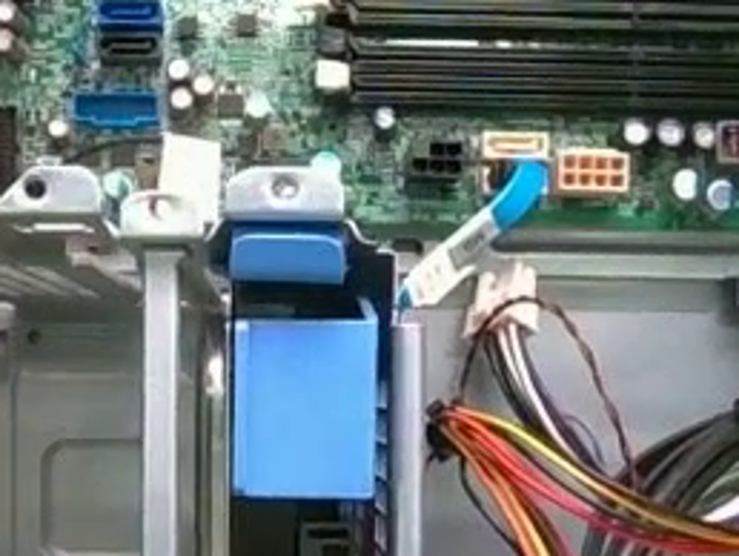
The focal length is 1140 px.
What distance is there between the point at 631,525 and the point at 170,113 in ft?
0.529

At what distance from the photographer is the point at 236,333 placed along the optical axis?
6.67 inches

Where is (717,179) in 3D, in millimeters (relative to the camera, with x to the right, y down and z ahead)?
(96, -27, 325)

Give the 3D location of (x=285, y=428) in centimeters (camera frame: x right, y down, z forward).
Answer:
(-1.3, 2.3, 17.0)

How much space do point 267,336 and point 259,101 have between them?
15.6cm

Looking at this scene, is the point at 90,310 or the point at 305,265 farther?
the point at 90,310

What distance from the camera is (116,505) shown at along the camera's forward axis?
12.64 inches

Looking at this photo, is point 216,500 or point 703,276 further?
point 703,276

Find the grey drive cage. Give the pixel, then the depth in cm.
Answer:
[67,540], 31.9 cm

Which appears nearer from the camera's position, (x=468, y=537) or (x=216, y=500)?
(x=216, y=500)

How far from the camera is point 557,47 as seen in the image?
12.72 inches

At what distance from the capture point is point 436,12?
1.051 ft

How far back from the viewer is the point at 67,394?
32.3 centimetres

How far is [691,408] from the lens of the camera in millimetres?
332

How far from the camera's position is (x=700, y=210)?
1.071 ft

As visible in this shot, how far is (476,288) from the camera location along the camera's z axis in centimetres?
32.7

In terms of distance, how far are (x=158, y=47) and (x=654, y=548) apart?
0.183 meters

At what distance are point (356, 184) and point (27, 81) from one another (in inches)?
3.72
